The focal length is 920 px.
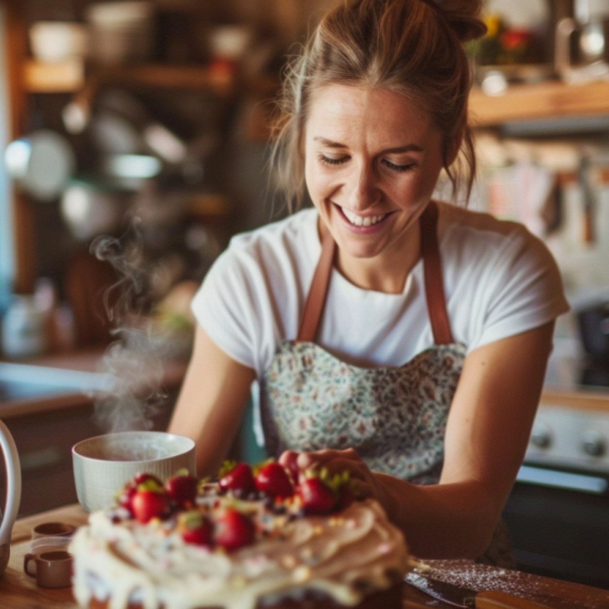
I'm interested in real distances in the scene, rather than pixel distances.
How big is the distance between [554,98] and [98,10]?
1588 millimetres

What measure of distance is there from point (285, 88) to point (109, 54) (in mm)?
1864

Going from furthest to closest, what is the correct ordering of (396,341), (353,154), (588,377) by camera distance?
(588,377) > (396,341) > (353,154)

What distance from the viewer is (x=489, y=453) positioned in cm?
131

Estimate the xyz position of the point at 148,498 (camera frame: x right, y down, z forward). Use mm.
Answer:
(-149, 185, 880)

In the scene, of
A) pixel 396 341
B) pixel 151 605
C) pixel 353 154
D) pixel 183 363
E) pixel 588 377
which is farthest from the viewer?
pixel 183 363

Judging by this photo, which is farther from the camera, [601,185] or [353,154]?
[601,185]

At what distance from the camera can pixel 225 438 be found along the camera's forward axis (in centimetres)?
145

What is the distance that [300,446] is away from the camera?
1507 millimetres

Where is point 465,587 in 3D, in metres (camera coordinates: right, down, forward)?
(0.20, 0.35, 1.14)

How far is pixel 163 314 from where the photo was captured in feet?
10.8

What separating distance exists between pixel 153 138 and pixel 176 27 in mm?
444

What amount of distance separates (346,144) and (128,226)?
7.86ft

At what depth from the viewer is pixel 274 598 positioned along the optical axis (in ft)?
2.56

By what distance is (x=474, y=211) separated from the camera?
160 centimetres

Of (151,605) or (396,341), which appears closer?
(151,605)

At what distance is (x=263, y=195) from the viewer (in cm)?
377

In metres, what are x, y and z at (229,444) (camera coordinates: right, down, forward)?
(-0.12, 0.23, 1.49)

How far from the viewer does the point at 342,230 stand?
133 centimetres

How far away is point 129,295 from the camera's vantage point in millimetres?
3531

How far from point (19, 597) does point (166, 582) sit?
363mm

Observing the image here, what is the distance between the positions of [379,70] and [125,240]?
8.38 feet

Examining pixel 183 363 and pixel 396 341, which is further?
pixel 183 363
